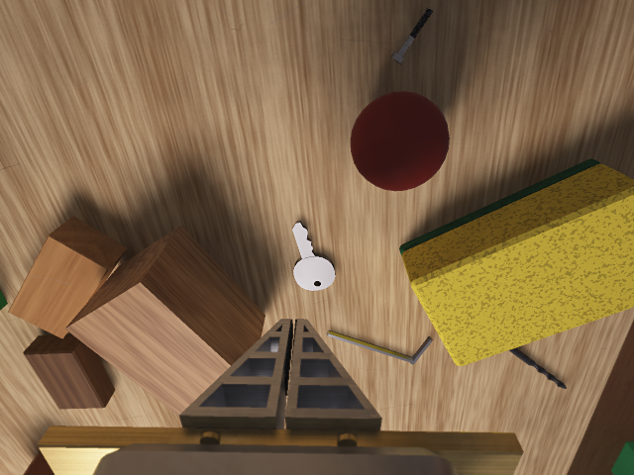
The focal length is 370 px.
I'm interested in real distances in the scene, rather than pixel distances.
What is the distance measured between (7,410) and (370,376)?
0.901ft

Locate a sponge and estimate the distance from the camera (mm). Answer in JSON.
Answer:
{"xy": [528, 263], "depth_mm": 164}

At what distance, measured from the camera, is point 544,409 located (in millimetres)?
267

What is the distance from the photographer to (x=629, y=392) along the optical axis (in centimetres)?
130.9

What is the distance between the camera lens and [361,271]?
8.31 inches

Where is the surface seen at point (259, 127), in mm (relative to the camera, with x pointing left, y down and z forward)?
(27, -51, 172)

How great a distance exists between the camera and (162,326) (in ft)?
0.546

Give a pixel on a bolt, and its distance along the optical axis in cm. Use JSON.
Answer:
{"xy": [411, 37], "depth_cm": 14.9}

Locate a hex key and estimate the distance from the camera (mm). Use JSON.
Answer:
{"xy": [382, 349], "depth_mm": 238}

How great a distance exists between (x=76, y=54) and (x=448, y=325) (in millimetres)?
207

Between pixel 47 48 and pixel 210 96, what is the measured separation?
69 millimetres

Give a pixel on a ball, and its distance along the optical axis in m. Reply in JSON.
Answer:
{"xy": [399, 141], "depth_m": 0.135}

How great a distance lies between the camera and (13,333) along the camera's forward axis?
0.241 m

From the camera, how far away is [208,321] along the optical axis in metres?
0.180

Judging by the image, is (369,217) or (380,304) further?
(380,304)

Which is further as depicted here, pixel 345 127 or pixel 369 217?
pixel 369 217

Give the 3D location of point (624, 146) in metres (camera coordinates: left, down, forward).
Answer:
(-0.143, -0.042, 0.173)

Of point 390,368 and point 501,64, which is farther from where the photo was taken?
point 390,368

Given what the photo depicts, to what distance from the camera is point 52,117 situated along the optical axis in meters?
0.172

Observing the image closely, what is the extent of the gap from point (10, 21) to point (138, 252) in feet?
0.377

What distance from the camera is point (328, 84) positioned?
16.2cm

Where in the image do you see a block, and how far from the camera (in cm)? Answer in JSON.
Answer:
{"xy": [169, 321], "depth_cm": 16.5}
